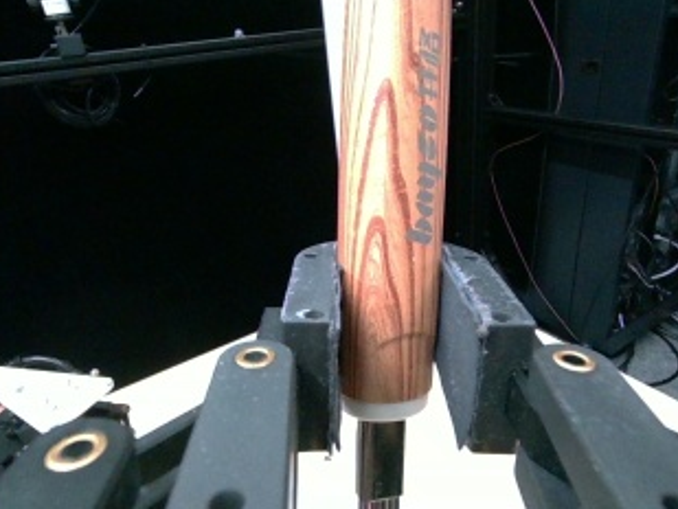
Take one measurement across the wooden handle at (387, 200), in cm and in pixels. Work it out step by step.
Physical size ≈ 2.0 cm
Edge pixels: (339, 199), (445, 202)
Size in pixels = sqrt((445 - 339)^2 + (202 - 199)^2) = 106 px
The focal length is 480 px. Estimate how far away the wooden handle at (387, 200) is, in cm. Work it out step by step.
Distance from the camera = focal length * physical size / size in pixels = 480 * 2.0 / 106 = 9.1 cm
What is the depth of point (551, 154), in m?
1.38
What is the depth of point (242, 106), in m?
1.12
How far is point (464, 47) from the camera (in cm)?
129.8
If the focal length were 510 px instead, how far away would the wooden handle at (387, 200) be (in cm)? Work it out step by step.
Distance from the camera = focal length * physical size / size in pixels = 510 * 2.0 / 106 = 9.6 cm
